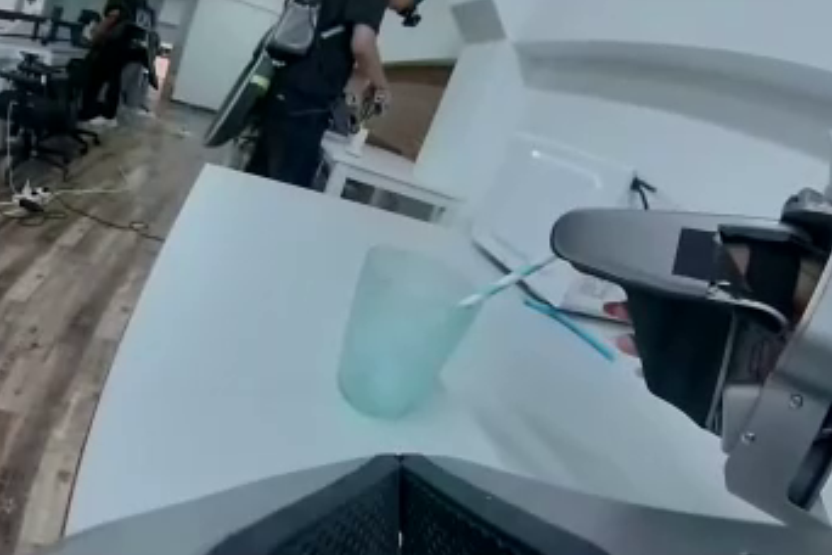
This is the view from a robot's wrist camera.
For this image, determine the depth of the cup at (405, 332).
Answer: 20.2 centimetres
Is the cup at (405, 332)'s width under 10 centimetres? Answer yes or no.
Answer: yes
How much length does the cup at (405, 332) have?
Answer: 11.0 centimetres
